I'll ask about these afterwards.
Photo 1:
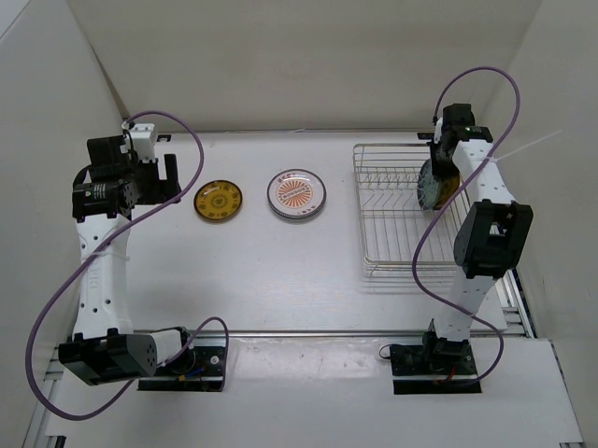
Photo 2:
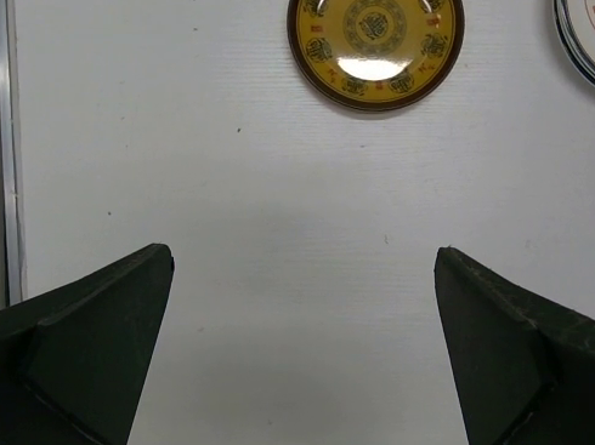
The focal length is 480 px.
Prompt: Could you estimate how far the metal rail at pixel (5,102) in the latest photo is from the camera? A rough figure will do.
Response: about 17 inches

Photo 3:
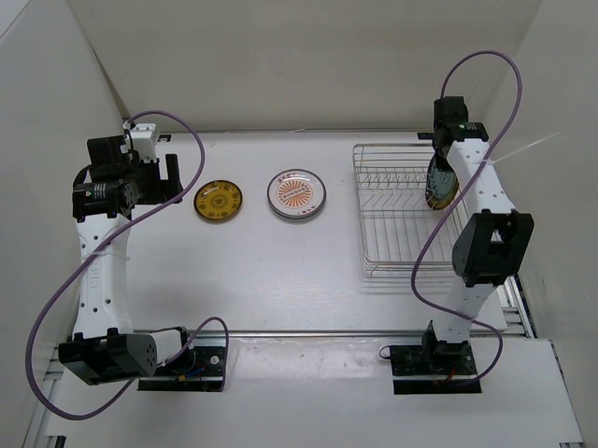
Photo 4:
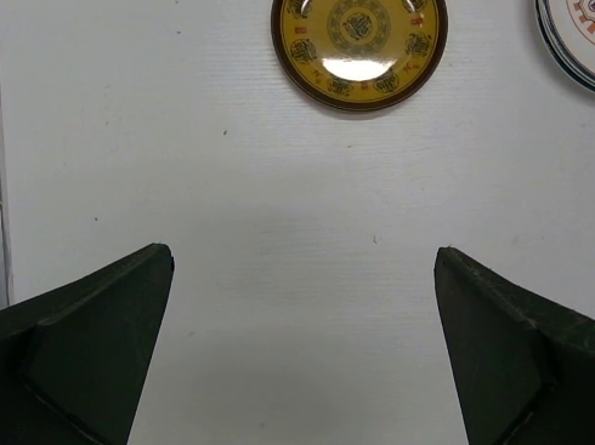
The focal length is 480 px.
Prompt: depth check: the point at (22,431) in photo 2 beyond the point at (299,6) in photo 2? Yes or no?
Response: no

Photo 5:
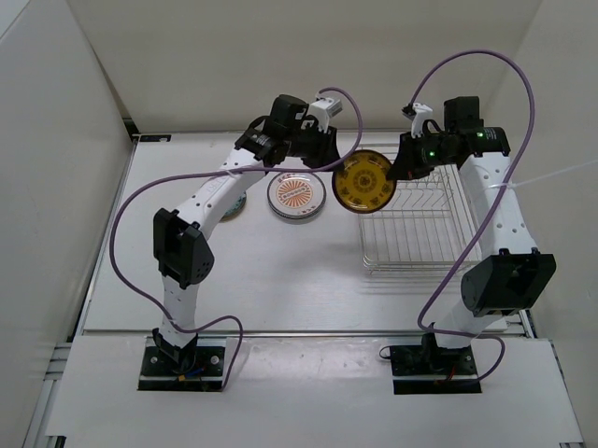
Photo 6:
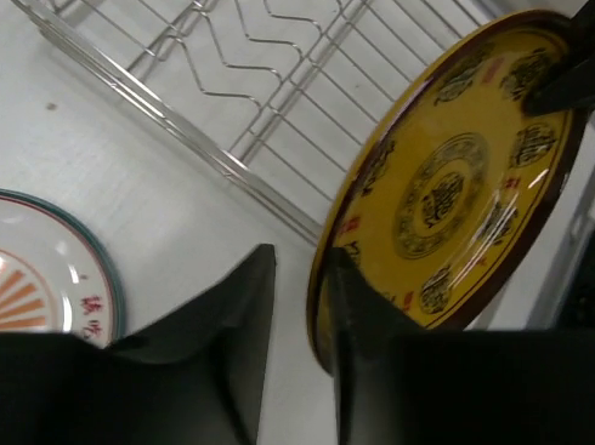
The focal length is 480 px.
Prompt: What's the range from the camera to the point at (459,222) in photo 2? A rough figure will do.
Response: about 17 inches

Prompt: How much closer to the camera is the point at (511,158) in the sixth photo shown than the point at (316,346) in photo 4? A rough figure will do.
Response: 9 inches

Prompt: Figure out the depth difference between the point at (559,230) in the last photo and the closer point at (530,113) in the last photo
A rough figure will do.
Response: about 14 inches

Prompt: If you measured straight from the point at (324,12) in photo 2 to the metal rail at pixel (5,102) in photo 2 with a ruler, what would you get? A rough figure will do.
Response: about 12 inches

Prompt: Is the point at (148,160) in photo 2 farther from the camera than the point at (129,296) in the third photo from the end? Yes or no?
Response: yes

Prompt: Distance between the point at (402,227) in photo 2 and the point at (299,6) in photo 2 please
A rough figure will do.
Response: about 8 inches

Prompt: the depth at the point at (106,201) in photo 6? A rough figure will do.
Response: about 15 inches

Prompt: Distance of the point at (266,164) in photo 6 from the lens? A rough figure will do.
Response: about 17 inches

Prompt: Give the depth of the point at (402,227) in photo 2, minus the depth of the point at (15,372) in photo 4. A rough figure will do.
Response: 14 inches

